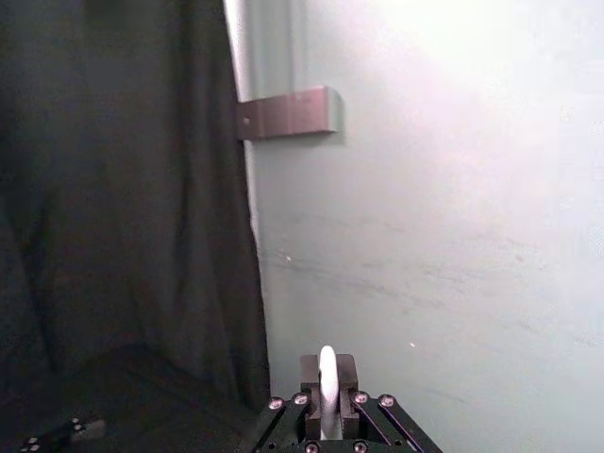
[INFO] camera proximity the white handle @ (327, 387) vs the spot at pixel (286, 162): The white handle @ (327, 387)
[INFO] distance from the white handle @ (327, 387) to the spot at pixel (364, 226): 660 millimeters
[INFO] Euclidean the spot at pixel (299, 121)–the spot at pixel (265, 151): 158 millimeters
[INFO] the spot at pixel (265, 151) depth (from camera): 916 millimeters
